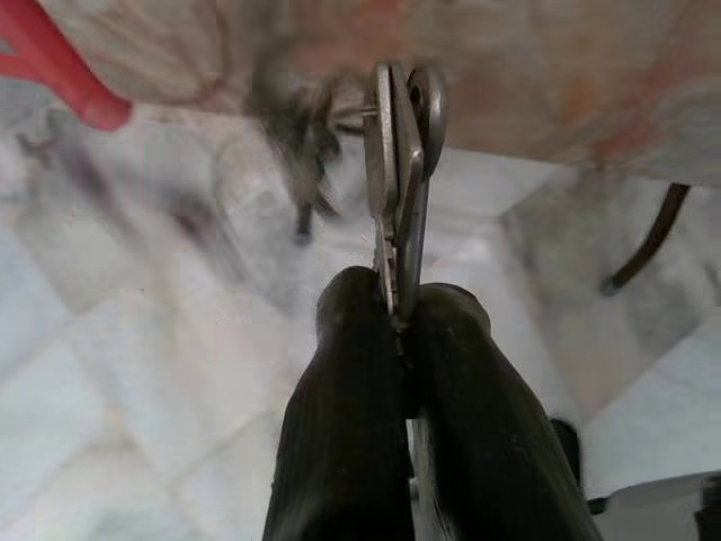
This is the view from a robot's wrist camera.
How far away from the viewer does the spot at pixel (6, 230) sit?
It's 71.6 centimeters away.
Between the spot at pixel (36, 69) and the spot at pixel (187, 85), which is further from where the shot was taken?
The spot at pixel (36, 69).
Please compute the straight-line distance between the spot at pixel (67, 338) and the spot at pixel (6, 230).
20.8 centimeters or so.
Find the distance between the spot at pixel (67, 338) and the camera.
About 67.8 centimeters.
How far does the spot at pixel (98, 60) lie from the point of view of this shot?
41.7 centimeters from the camera.
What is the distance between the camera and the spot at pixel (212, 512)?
63.4 centimeters.
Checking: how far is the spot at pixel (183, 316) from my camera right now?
That's 68.7 centimeters.
